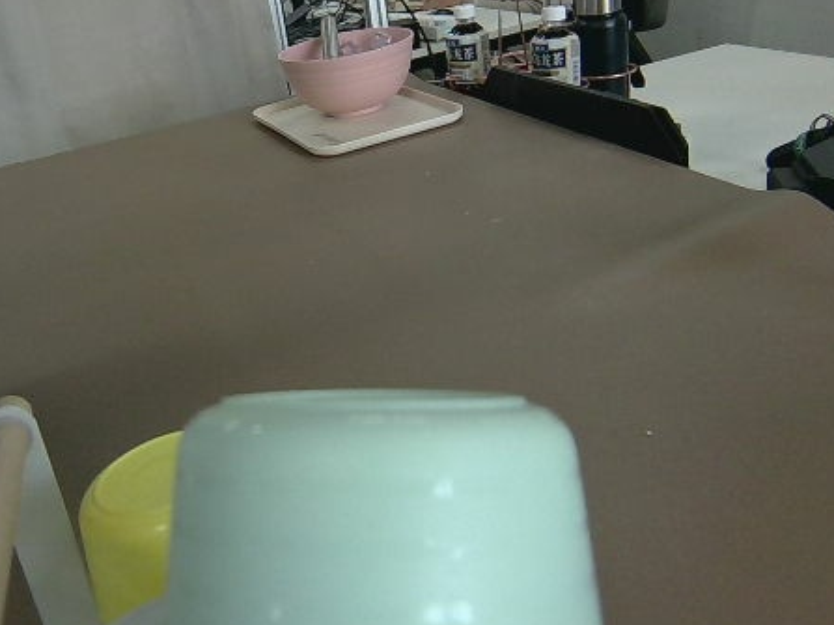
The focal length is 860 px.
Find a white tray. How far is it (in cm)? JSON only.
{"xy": [411, 112], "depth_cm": 118.8}
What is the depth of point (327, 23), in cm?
129.3
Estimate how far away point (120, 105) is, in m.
1.915
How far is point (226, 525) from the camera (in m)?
0.106
